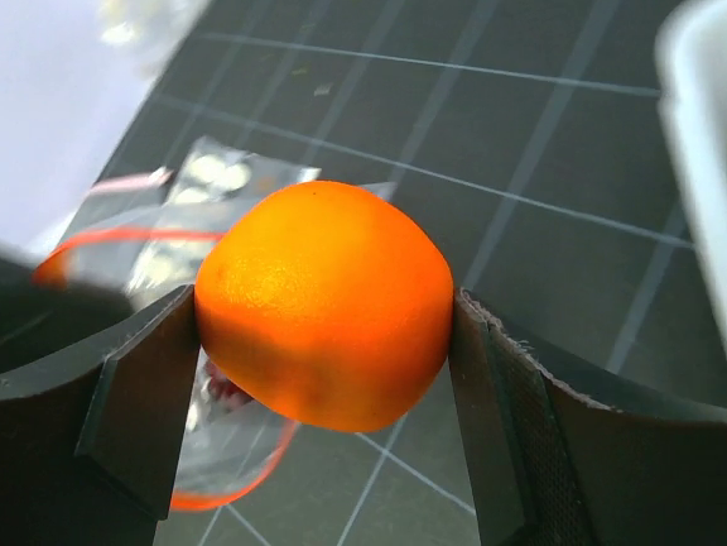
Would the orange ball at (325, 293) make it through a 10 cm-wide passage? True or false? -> true
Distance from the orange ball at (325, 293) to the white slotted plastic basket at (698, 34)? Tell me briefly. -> About 27.0 cm.
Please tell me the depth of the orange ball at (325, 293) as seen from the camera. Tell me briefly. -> 11.4 cm.
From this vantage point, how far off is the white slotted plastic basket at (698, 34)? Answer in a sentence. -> It's 25.8 cm away.
